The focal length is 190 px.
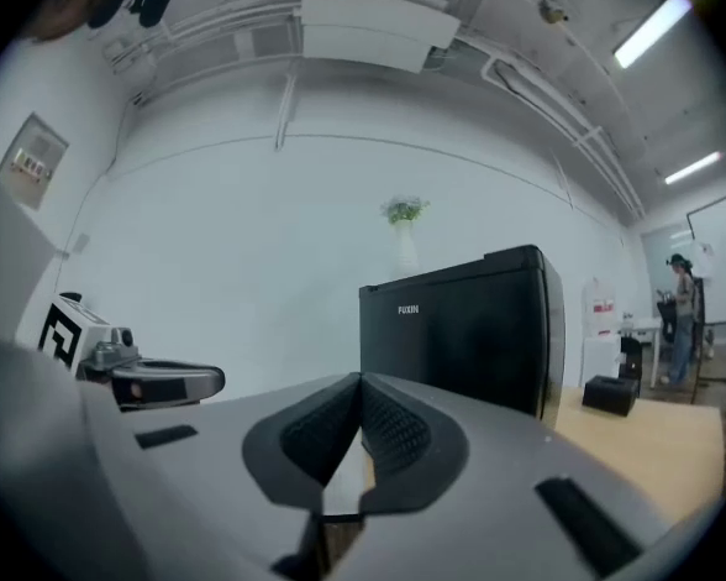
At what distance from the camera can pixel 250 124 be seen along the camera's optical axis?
83.1 centimetres

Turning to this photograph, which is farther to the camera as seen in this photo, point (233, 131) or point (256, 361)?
point (233, 131)

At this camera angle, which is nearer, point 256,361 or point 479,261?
point 479,261

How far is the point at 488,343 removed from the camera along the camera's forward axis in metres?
0.214

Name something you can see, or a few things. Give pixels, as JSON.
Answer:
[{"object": "framed notice", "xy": [31, 158]}]

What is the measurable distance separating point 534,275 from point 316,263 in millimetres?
745

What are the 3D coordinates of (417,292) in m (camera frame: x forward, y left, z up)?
(0.323, -0.097, -0.004)

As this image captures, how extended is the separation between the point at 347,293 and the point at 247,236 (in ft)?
1.755

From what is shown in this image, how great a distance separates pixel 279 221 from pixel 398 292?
69.9cm

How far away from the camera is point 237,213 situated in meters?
0.765

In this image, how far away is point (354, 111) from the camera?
95.4 cm

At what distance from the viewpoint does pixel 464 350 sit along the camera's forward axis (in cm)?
24.2

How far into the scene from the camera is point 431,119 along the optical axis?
1.059 metres

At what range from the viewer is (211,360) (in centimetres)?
67.2

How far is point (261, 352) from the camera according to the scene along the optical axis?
0.714m

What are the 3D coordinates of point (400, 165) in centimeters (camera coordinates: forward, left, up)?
(93.5, -21.8, 71.9)

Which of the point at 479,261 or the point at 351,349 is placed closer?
the point at 479,261

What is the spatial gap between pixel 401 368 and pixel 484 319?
0.628 ft
